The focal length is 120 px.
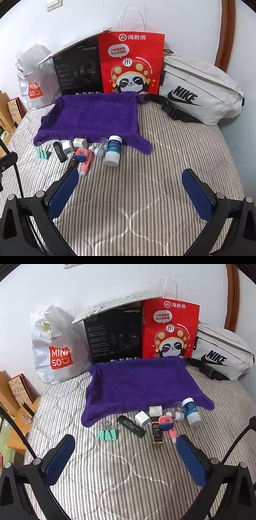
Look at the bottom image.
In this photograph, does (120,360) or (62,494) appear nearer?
(62,494)

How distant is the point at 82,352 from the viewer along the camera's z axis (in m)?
0.422

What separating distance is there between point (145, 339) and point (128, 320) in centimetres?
9.7

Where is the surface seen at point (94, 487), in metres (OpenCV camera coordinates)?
(-0.073, 0.205, 0.192)

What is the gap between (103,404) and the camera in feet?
1.011

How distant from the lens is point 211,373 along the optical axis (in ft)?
1.342

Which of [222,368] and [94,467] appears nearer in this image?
[94,467]

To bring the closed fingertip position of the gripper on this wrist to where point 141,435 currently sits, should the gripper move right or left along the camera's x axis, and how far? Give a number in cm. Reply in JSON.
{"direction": "right", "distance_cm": 3.5}

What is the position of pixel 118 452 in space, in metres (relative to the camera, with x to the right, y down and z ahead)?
(-0.021, 0.138, 0.255)

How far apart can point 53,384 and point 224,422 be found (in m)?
0.656

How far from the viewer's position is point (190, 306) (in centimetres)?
33.0

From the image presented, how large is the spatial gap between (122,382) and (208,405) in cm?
29.3

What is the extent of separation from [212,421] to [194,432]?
0.080 m

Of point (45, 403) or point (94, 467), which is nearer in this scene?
point (94, 467)

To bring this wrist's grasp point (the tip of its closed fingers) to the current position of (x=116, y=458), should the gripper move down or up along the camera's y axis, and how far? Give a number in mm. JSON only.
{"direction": "down", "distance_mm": 107}

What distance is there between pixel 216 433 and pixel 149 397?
232 millimetres

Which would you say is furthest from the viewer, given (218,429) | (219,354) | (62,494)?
(219,354)

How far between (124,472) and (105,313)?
46.8 centimetres

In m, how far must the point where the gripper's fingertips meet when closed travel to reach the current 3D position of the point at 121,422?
0.176

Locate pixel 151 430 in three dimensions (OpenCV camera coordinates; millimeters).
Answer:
(60, 96, 290)

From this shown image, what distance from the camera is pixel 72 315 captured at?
41.0 centimetres

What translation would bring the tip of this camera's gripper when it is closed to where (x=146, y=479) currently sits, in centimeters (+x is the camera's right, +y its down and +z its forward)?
(4.2, 13.9, 7.7)

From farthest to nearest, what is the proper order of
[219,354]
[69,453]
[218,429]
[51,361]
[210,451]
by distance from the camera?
[219,354] → [51,361] → [218,429] → [210,451] → [69,453]

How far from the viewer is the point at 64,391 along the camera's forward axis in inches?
16.23

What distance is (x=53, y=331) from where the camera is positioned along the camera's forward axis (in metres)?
0.273

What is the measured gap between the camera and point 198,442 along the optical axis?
250 millimetres

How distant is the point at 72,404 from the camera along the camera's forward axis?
1.198ft
